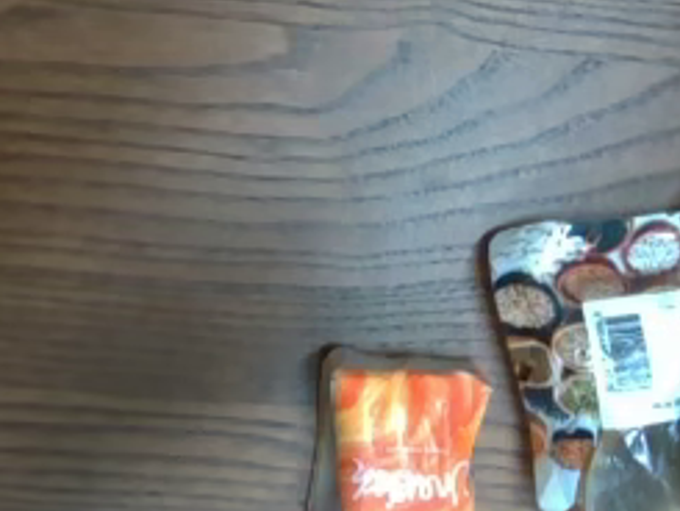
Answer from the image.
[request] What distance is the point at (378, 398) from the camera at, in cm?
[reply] The camera sees the point at (378, 398) at a depth of 27.3cm.
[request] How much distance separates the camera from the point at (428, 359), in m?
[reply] The point at (428, 359) sits 0.302m from the camera.
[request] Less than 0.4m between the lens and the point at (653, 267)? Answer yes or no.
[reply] Yes.
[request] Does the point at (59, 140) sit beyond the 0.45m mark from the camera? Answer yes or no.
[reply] No.
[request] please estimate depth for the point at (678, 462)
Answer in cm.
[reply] In camera coordinates, the point at (678, 462) has a depth of 27.7cm.
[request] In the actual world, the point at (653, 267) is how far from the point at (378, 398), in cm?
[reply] Between the point at (653, 267) and the point at (378, 398), the distance is 9.5cm.
